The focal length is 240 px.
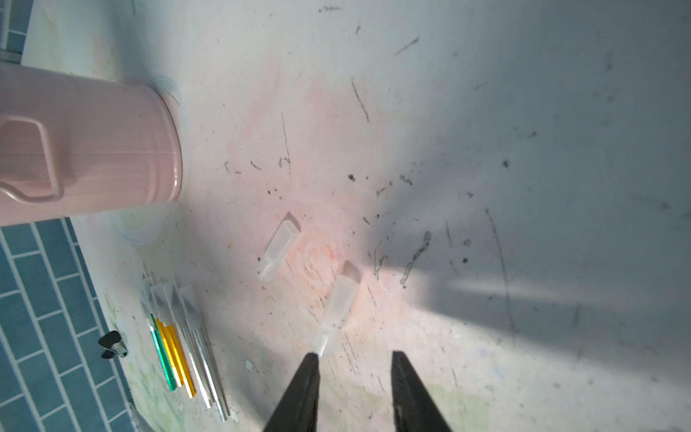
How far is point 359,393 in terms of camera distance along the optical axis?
0.15 metres

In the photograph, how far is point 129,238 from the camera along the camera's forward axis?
1.023 feet

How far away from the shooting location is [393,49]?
0.303 feet

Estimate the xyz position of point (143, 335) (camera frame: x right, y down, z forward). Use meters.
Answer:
(-0.327, 0.165, 0.386)

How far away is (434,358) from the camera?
11.3 centimetres

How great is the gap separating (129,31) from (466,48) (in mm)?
257

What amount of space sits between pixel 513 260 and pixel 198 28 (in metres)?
0.20

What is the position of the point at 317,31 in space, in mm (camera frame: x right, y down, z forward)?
(-14, -80, 107)

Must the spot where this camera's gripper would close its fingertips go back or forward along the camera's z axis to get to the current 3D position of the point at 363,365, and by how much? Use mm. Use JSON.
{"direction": "forward", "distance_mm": 44}

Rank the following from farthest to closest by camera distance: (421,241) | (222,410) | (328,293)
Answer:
(222,410) → (328,293) → (421,241)

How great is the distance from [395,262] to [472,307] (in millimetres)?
35

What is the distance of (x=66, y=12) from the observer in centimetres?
25.6

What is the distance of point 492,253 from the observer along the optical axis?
3.55 inches

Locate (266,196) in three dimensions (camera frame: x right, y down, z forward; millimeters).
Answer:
(-51, -16, 151)

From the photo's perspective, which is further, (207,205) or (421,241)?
(207,205)

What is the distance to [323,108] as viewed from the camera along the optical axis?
11.4 cm

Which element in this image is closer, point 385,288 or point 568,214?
point 568,214

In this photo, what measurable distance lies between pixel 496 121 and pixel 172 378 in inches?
18.12

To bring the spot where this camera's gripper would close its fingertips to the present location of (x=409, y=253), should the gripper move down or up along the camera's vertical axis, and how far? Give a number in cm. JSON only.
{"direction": "up", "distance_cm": 3.8}

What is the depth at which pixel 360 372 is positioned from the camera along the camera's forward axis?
0.14 m

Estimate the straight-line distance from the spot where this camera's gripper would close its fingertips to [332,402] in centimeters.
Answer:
9.1

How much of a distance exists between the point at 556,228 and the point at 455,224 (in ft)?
0.10

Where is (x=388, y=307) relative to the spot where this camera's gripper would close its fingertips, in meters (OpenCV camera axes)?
(0.019, -0.012, 0.025)

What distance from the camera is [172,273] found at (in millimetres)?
260

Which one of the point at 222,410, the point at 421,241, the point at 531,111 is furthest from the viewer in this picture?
the point at 222,410

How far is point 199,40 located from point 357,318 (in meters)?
0.18

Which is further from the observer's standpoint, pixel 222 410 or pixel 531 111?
pixel 222 410
